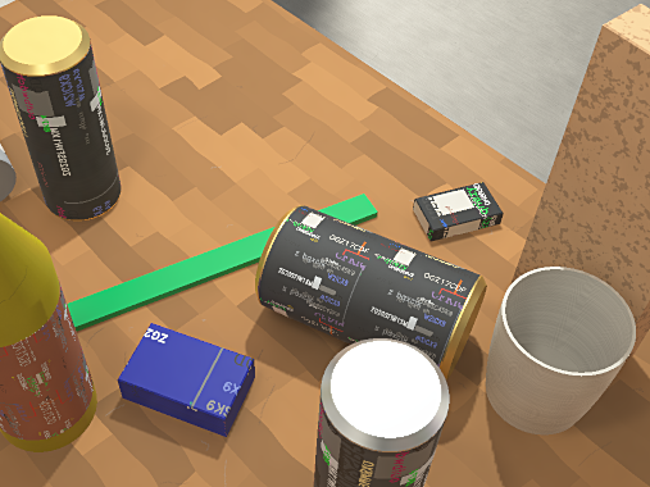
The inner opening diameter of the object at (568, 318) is 6.4cm.
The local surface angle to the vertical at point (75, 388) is 0 degrees.
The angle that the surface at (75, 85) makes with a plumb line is 0 degrees.
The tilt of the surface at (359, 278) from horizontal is 27 degrees.
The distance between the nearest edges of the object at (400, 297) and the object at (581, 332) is 1.3cm.
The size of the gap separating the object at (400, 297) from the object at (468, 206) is 4.8cm.
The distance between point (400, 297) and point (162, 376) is 14.0cm.
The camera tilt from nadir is 39 degrees.
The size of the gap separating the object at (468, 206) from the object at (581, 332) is 9.0cm.
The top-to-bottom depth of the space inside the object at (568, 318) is 6.8cm.
